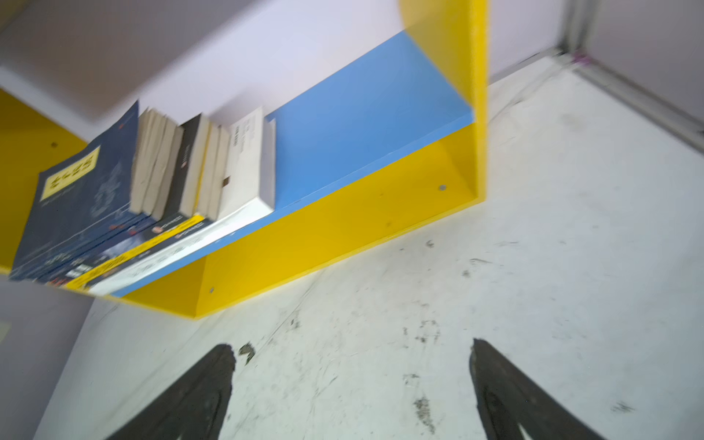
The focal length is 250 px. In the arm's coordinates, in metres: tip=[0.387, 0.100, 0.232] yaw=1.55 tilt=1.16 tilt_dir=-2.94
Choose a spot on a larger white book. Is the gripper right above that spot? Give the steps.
Larger white book: pixel (248, 184)
Going straight down, the gripper lands at: (441, 387)
Offset right in the picture ≈ -0.139 m
Offset up in the picture ≈ 0.171 m
Picture right, in the arm's axes = (cos(yaw), sin(yaw)) = (cos(1.55), sin(1.55)) = (0.021, 1.000)
Picture up, in the arm's axes = (-sin(yaw), cos(yaw)) = (-1.000, 0.021)
Move = offset right × picture right + offset up × picture up = -0.139 × (0.021, 1.000) + 0.171 × (-1.000, 0.021) = (-0.174, -0.135) m
New position = tip + move = (0.387, 0.100) + (-0.174, -0.135) = (0.213, -0.035) m
Distance to move = √((-0.174)² + (-0.135)²) = 0.220 m
Lined up (within 0.02 m)? 0.220 ≥ 0.02, so no
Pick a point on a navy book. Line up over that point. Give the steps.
Navy book: pixel (79, 213)
Going straight down, the gripper lands at: (441, 387)
Offset right in the picture ≈ -0.285 m
Offset up in the picture ≈ 0.135 m
Picture right, in the arm's axes = (cos(yaw), sin(yaw)) = (cos(1.55), sin(1.55)) = (0.021, 1.000)
Picture up, in the arm's axes = (-sin(yaw), cos(yaw)) = (-1.000, 0.021)
Move = offset right × picture right + offset up × picture up = -0.285 × (0.021, 1.000) + 0.135 × (-1.000, 0.021) = (-0.141, -0.282) m
New position = tip + move = (0.387, 0.100) + (-0.141, -0.282) = (0.246, -0.182) m
Distance to move = √((-0.141)² + (-0.282)²) = 0.315 m
Lined up before the move (within 0.02 m)? 0.315 ≥ 0.02, so no
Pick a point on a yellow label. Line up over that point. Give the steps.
Yellow label: pixel (79, 168)
Going straight down, the gripper lands at: (441, 387)
Offset right in the picture ≈ -0.323 m
Offset up in the picture ≈ 0.197 m
Picture right, in the arm's axes = (cos(yaw), sin(yaw)) = (cos(1.55), sin(1.55)) = (0.021, 1.000)
Picture up, in the arm's axes = (-sin(yaw), cos(yaw)) = (-1.000, 0.021)
Move = offset right × picture right + offset up × picture up = -0.323 × (0.021, 1.000) + 0.197 × (-1.000, 0.021) = (-0.204, -0.319) m
New position = tip + move = (0.387, 0.100) + (-0.204, -0.319) = (0.183, -0.219) m
Distance to move = √((-0.204)² + (-0.319)²) = 0.379 m
Lined up before the move (within 0.02 m)? 0.379 ≥ 0.02, so no
